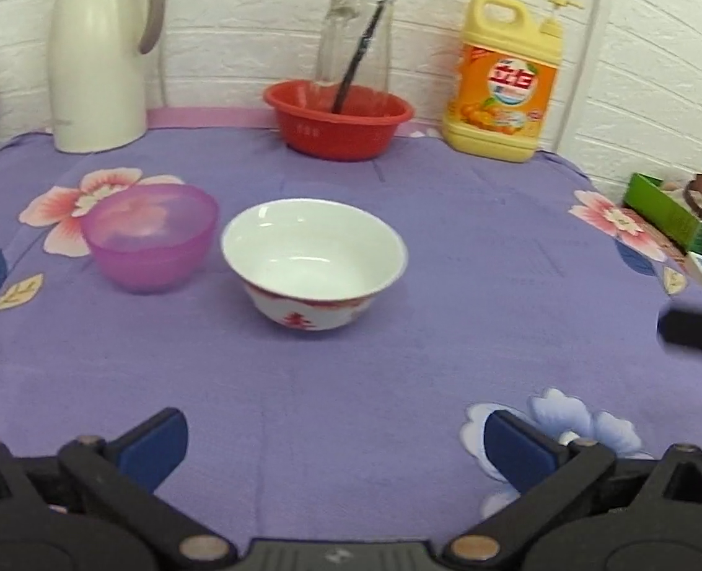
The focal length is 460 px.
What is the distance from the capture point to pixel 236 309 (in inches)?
11.83

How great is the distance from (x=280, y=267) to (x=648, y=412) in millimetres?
284

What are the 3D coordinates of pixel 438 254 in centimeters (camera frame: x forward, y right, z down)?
(39.1, 7.5, -2.7)

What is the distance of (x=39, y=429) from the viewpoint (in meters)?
0.198

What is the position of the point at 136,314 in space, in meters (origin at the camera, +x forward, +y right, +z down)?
(0.281, -0.141, 0.018)

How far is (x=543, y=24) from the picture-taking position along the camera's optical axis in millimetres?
532

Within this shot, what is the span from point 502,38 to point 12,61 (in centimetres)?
69.6

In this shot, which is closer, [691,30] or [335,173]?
[335,173]

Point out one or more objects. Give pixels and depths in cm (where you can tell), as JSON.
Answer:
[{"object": "white bowl", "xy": [314, 265], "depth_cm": 32.6}, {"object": "white kettle", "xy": [99, 51], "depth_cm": 41.9}, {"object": "glass jug", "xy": [356, 38]}, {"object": "pink plastic bowl", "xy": [149, 237]}, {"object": "red basket", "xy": [339, 119], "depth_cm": 46.6}]

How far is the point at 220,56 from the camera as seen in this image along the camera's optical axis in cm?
57.5

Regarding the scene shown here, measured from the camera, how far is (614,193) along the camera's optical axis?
83.8cm

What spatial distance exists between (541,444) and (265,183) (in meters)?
0.399

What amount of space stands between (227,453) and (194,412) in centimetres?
3.1

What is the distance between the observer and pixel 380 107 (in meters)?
0.534

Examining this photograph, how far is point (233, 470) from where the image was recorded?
208 mm

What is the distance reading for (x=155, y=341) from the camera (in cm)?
26.5

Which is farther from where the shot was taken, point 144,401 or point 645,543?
point 144,401

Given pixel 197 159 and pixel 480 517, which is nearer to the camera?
pixel 480 517
